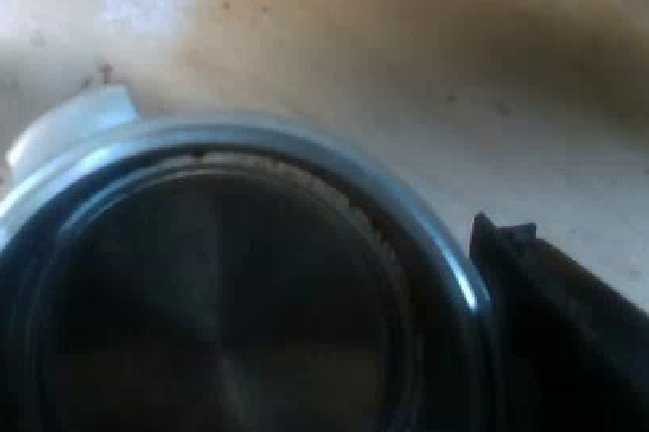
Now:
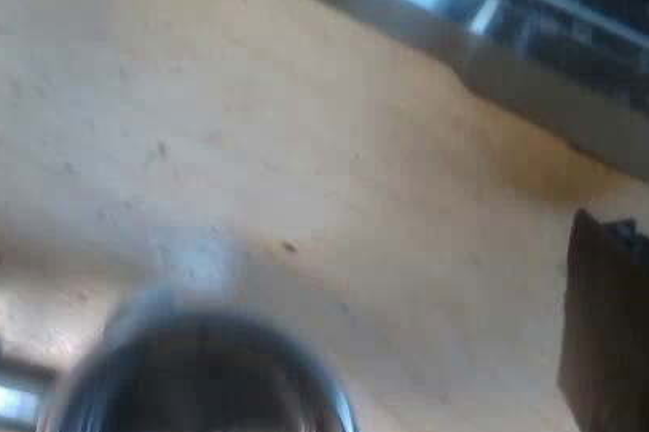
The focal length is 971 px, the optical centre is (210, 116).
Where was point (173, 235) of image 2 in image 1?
hidden
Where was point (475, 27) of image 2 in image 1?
out of view
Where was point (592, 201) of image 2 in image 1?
out of view
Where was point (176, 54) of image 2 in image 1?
out of view
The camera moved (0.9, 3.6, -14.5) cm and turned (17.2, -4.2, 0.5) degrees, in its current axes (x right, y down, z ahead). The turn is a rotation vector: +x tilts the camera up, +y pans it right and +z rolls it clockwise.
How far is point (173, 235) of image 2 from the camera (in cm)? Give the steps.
Same point in image 1: hidden, so can't triangulate
Estimated depth ≈ 31.7 cm
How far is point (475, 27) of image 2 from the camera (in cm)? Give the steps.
Same point in image 1: out of view, so can't triangulate
Estimated depth ≈ 25.7 cm
